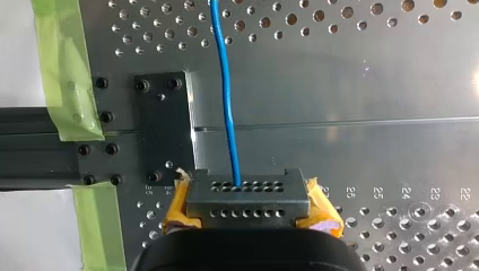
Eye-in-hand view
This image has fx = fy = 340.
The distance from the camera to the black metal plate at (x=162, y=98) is 0.291m.
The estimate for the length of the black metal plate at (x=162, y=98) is 0.097m.
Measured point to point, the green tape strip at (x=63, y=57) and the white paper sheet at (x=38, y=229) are 0.186m apart.
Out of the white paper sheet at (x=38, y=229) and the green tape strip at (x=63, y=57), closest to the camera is the green tape strip.
